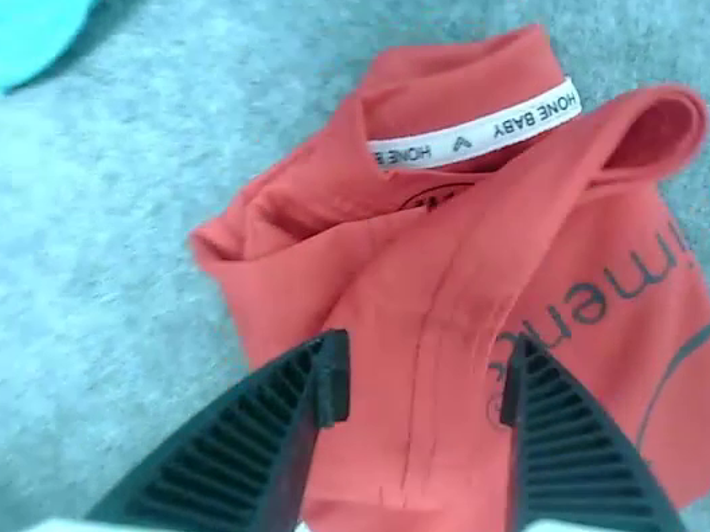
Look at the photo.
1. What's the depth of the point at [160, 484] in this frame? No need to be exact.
About 89 millimeters
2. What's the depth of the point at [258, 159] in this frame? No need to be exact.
About 189 millimeters
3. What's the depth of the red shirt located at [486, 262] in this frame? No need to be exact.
About 133 millimeters
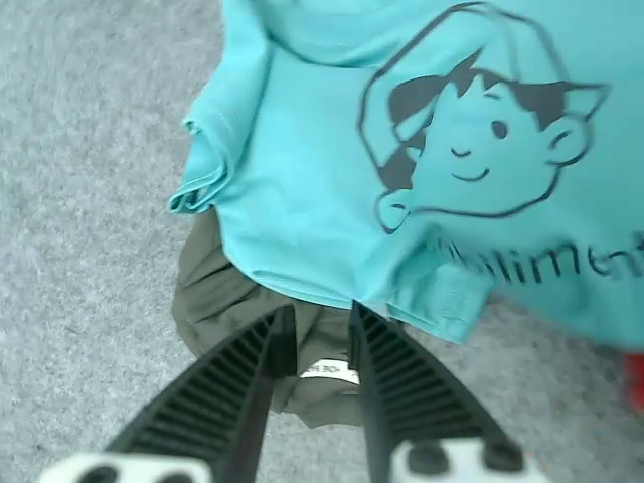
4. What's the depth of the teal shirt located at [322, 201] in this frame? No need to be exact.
About 226 millimeters
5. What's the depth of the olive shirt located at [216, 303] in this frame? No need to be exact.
About 247 millimeters
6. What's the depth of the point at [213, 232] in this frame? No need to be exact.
About 265 millimeters
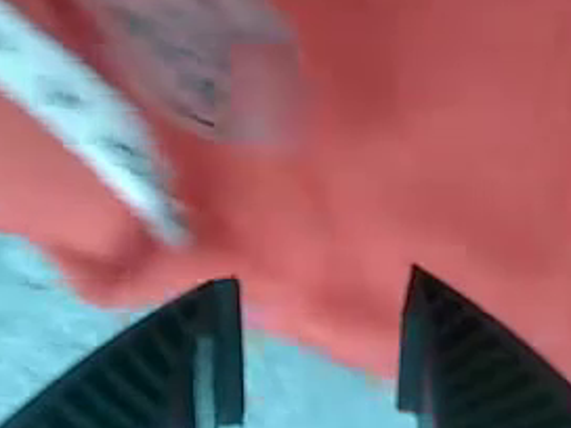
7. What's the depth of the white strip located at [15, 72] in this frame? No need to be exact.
About 169 millimeters
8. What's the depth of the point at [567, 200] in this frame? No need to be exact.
About 169 millimeters
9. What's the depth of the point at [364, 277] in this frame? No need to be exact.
About 181 millimeters
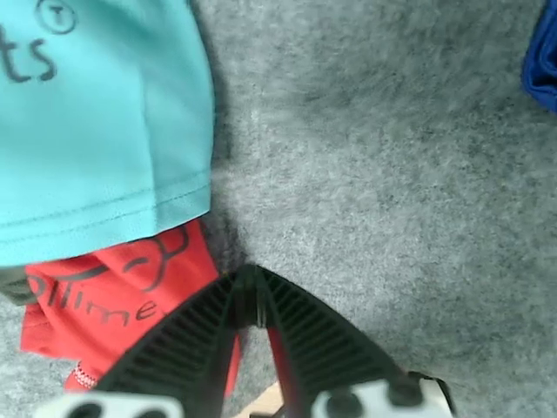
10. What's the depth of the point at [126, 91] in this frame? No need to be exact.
About 144 millimeters
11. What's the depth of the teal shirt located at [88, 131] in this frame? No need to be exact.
About 137 millimeters
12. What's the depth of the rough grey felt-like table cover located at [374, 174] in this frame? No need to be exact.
About 205 millimeters
